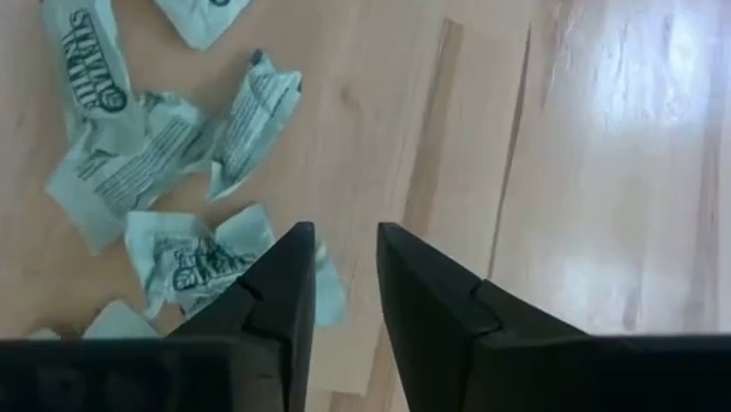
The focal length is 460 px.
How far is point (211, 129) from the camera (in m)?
0.160
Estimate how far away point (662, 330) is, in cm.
21.8
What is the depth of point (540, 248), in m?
0.200
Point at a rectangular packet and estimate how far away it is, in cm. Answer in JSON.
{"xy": [103, 112], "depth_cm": 14.1}
